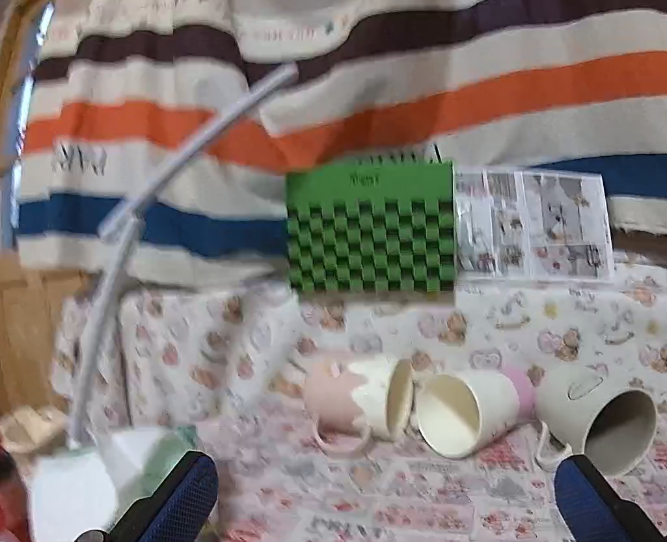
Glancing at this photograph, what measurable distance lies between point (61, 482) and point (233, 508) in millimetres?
133

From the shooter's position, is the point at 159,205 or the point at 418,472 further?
the point at 159,205

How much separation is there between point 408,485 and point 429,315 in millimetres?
185

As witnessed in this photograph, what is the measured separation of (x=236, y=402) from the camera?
0.468m

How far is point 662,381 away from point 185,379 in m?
0.610

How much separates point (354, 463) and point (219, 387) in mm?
240

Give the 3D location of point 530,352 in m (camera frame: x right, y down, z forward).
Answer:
(0.210, 0.083, 0.384)

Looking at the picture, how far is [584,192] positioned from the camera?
47.3 cm

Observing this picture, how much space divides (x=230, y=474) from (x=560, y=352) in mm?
356

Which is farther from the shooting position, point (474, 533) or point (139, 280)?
point (139, 280)

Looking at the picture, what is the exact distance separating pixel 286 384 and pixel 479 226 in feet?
1.022

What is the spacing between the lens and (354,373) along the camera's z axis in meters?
0.360

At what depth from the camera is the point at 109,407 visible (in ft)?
1.687

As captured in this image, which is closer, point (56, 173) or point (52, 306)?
point (56, 173)

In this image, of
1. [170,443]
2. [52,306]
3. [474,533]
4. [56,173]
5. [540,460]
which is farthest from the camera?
[52,306]

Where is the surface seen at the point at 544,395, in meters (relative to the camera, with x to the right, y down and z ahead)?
(0.202, 0.115, 0.330)

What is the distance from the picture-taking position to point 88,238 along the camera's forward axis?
50.8cm

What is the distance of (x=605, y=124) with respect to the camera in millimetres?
429

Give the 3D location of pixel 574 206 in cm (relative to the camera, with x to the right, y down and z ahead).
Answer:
(32.2, -10.1, 47.1)

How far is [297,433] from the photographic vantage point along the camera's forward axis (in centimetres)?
39.0

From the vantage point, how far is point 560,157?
19.23 inches

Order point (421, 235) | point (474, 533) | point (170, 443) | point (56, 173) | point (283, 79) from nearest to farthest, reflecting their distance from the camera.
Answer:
point (474, 533), point (170, 443), point (283, 79), point (421, 235), point (56, 173)

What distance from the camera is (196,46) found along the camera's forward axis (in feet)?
1.495
